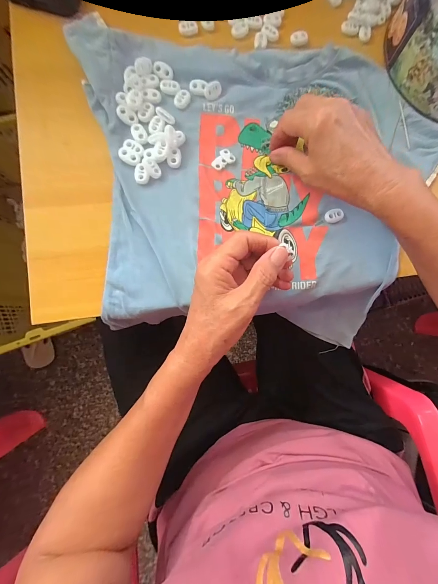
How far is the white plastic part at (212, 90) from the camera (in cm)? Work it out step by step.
Opposite edges: (212, 80), (212, 101)
Physical span ~ 2.3 cm
Span in the image = 101 - 80 = 21 px
Focal length ~ 260 px
Depth = focal length * physical span / span in the image = 260 * 2.3 / 21 = 28.5 cm
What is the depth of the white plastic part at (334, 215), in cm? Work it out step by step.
Opposite edges: (323, 216), (344, 216)
Physical span ~ 2.4 cm
Span in the image = 344 - 323 = 21 px
Depth = focal length * physical span / span in the image = 260 * 2.4 / 21 = 29.7 cm
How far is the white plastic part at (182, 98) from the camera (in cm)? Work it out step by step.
Opposite edges: (182, 89), (182, 109)
Physical span ~ 2.3 cm
Span in the image = 109 - 89 = 20 px
Depth = focal length * physical span / span in the image = 260 * 2.3 / 20 = 29.9 cm
